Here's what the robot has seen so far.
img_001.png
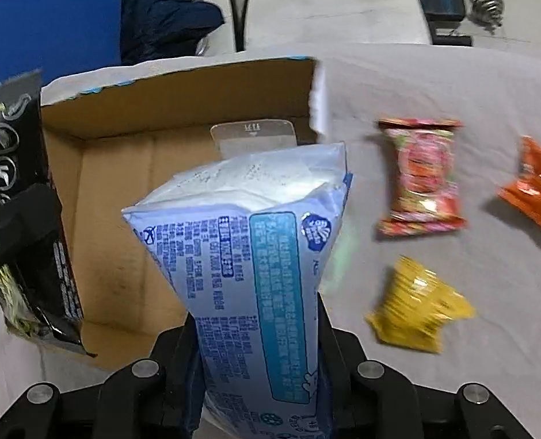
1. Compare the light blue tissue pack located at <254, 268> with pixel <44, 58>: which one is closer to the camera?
light blue tissue pack located at <254, 268>
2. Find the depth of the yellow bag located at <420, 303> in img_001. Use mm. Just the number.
254
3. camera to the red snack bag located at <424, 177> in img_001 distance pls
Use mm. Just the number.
285
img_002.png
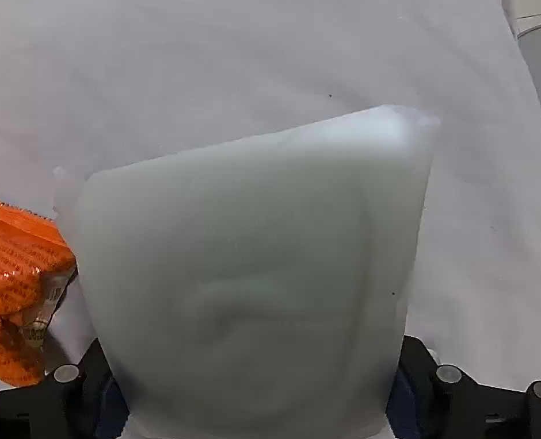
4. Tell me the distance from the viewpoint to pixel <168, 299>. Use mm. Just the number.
77
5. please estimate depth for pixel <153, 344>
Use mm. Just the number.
80
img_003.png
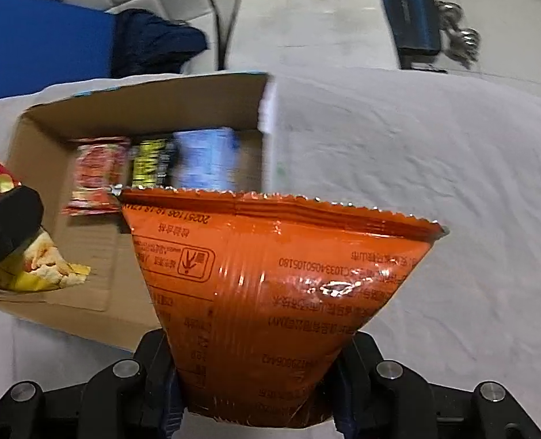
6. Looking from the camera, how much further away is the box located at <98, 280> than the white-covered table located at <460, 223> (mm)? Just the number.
61
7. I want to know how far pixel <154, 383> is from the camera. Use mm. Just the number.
74
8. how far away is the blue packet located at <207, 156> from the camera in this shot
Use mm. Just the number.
349
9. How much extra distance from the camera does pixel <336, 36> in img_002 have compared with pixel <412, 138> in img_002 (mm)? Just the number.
30
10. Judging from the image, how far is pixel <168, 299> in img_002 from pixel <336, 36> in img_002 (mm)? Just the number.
92
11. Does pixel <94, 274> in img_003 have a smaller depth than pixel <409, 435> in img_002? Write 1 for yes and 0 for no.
0
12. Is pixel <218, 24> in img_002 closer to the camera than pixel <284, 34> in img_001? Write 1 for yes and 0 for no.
1
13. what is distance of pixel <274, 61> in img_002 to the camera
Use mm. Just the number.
102
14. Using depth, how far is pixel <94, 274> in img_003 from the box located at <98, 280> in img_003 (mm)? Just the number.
11
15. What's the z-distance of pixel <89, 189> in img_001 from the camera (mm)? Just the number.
399
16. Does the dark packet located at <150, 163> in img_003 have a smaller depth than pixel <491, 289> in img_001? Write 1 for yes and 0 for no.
0
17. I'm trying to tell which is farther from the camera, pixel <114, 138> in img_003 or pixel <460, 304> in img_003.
pixel <114, 138> in img_003
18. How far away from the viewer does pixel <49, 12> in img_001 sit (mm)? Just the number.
562
